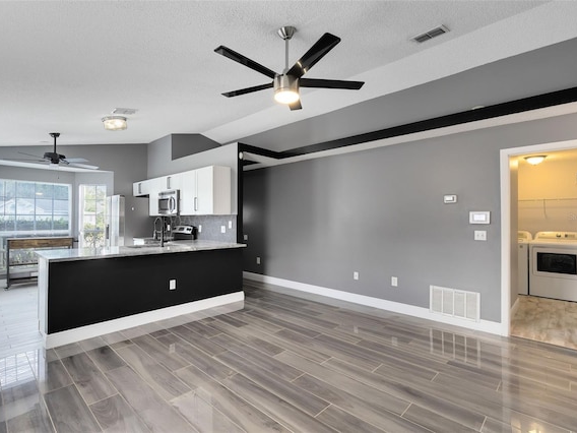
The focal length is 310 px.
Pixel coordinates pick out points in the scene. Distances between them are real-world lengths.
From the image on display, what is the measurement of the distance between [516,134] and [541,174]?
3.17m

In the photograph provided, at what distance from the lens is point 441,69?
3.66 m

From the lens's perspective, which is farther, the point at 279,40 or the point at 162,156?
the point at 162,156

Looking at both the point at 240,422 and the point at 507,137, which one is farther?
the point at 507,137

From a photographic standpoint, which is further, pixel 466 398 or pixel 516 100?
pixel 516 100

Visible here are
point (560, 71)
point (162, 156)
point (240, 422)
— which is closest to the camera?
point (240, 422)

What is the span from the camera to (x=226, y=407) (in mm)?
2171

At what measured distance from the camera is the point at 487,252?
12.1ft

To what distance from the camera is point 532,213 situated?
5.95 metres

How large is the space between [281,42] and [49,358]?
364 cm

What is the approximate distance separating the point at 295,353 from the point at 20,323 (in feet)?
11.7

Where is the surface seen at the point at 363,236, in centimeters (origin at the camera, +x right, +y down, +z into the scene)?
(113, 30, 480)

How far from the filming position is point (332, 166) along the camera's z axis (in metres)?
5.16

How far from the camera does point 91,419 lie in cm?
200

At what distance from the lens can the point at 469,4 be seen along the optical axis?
257cm

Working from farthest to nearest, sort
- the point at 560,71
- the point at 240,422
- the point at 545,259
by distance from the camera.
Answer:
the point at 545,259
the point at 560,71
the point at 240,422

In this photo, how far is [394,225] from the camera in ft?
14.7

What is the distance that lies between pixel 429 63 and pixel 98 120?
15.0ft

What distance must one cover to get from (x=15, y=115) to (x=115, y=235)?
278cm

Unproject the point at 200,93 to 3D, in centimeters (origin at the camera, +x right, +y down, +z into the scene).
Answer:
(-111, -156, 393)

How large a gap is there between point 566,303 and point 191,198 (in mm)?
6068

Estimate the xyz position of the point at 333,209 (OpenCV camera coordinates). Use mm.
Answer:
(731, -108, 5153)

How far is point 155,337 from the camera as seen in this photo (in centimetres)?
339
